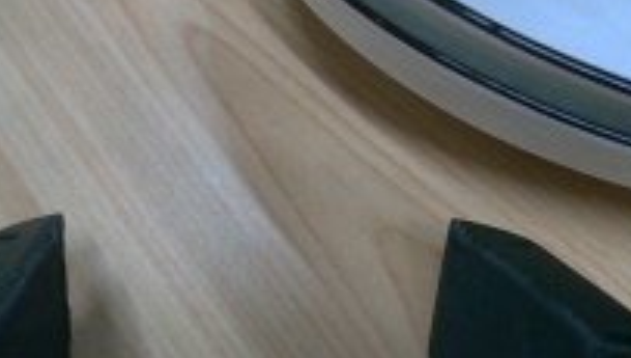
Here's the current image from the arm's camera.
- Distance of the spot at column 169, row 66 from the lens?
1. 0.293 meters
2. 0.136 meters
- 2. 0.136 meters
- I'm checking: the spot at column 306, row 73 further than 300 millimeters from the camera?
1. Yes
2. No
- 2. No
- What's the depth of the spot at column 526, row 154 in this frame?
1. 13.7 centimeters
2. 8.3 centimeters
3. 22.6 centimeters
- 1. 13.7 centimeters
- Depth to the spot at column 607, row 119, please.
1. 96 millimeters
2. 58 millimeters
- 1. 96 millimeters
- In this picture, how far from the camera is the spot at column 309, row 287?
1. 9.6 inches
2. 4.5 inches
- 2. 4.5 inches
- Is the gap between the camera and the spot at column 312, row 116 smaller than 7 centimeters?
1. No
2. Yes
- 1. No
